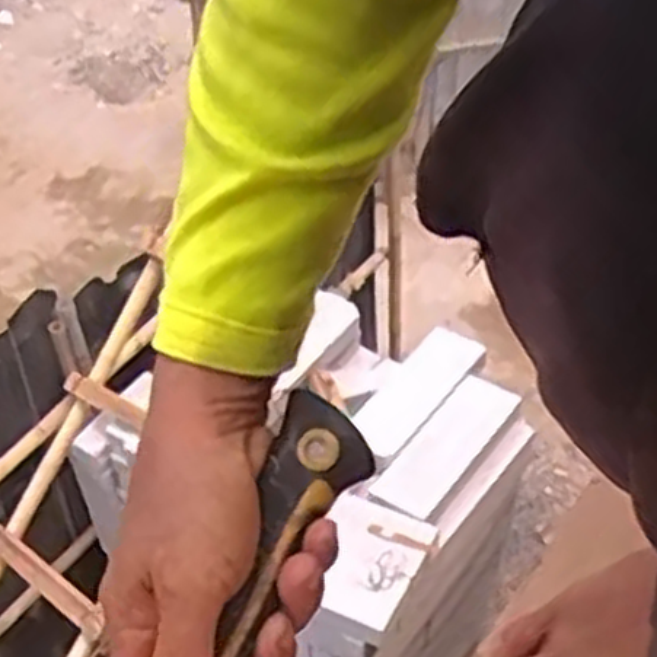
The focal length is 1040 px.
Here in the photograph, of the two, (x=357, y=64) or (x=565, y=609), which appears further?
(x=565, y=609)

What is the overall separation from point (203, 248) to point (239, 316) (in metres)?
0.03

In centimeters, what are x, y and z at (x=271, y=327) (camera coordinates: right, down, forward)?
(-2.2, 0.0, 39.6)

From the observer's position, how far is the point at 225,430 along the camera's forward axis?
1.266ft

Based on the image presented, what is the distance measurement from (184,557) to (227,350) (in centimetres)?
7.9

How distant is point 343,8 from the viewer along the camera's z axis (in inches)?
14.88

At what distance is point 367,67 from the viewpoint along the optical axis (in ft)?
1.26

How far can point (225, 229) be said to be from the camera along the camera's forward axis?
386 mm

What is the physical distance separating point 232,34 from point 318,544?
7.33 inches

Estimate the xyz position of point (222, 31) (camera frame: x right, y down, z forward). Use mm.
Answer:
(-39, -103, 388)

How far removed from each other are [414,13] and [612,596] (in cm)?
27.2

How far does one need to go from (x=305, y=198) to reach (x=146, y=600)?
15.9 cm

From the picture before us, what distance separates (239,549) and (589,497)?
25.0 cm

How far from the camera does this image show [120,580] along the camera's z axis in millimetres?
374

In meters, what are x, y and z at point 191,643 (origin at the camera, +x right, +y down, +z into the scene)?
(-0.049, 0.114, 0.363)

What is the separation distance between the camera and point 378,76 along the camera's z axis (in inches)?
15.28

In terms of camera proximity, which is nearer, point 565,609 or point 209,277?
point 209,277

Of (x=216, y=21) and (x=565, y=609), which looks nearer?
(x=216, y=21)

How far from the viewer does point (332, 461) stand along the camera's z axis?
400 mm

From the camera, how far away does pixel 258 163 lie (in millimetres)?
379

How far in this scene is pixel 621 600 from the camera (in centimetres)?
48.3
